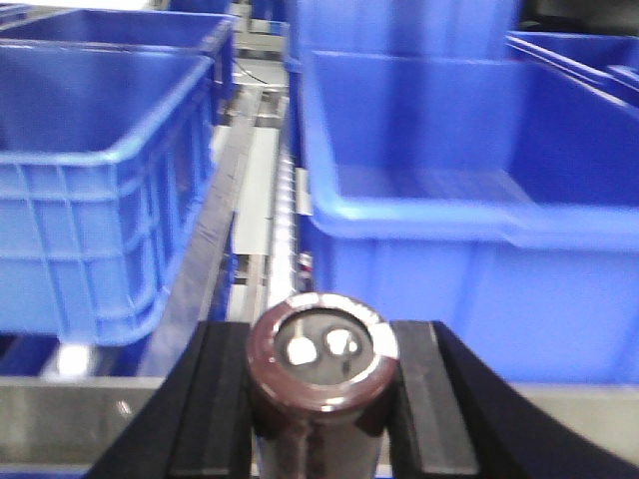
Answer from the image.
The cylindrical capacitor at [322, 348] closer than the blue bin at [449, 250]?
Answer: Yep.
The roller track at [286, 220] closer than pixel [43, 303]?
Answer: Nope.
Pixel [38, 227] closer than pixel [612, 163]?
Answer: Yep.
Pixel [623, 195] closer than pixel [14, 403]?
Answer: Nope.
Pixel [402, 171] closer than pixel [94, 263]?
Answer: Nope.
Could you work out the distance between the roller track at [286, 220] and the cylindrical capacitor at [322, 348]?
Answer: Approx. 0.546m.
